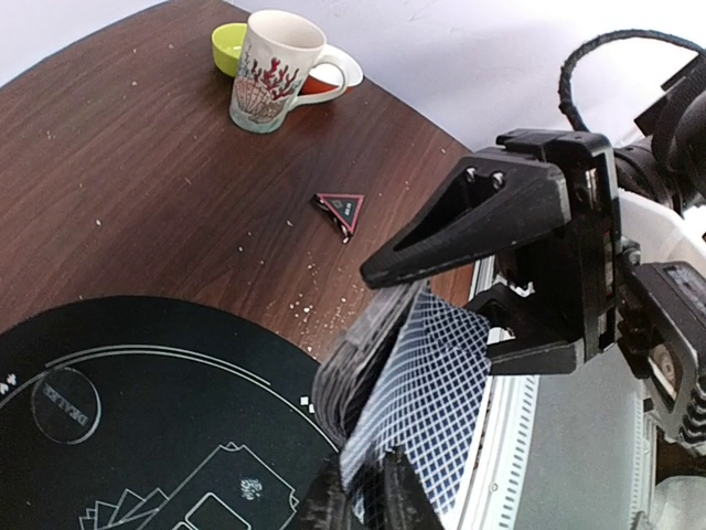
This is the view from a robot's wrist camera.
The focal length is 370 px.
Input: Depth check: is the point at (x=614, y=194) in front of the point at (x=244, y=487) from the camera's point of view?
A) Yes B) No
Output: A) Yes
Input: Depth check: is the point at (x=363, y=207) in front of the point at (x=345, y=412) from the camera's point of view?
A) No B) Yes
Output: A) No
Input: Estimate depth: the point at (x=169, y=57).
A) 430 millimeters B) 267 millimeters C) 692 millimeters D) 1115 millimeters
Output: A) 430 millimeters
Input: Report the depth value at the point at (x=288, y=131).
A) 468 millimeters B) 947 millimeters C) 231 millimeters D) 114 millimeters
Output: A) 468 millimeters
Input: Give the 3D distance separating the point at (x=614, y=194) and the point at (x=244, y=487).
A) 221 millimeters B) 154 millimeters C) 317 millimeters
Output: C) 317 millimeters
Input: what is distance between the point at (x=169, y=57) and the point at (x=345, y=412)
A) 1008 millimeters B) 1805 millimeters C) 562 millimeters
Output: C) 562 millimeters
